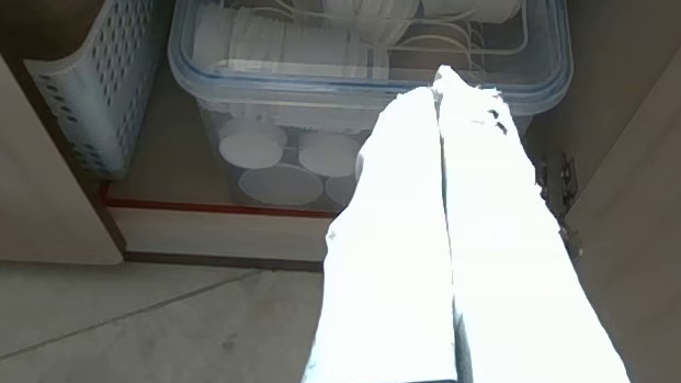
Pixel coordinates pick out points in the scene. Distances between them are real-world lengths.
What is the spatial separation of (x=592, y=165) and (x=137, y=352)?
1.563 feet

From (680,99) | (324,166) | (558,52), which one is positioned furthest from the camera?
(324,166)

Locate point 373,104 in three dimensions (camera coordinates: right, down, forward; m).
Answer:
(0.024, -0.064, 0.515)

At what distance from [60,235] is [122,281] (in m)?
0.122

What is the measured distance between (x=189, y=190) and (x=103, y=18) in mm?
194

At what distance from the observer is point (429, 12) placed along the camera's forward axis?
0.604 m

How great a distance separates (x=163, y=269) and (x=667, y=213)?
528mm

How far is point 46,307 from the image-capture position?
74.7 centimetres

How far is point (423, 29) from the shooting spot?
2.004 feet

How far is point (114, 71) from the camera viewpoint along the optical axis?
24.70 inches

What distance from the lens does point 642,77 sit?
0.449 metres

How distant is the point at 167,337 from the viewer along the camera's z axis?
735 millimetres

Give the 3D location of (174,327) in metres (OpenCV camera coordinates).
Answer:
(-0.169, 0.138, 0.740)

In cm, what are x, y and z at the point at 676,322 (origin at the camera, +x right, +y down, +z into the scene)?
(19.8, 7.7, 40.9)

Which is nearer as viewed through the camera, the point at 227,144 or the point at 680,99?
the point at 680,99

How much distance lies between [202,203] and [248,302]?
0.123 m

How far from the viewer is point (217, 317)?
0.746 meters

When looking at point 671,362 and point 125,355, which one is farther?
point 125,355

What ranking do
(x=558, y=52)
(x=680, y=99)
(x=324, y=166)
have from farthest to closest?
(x=324, y=166) → (x=558, y=52) → (x=680, y=99)

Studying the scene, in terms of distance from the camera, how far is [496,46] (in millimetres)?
584

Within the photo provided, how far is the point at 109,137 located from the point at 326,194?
0.209 meters

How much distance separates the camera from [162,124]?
73.4cm

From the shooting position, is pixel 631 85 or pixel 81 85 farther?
pixel 81 85
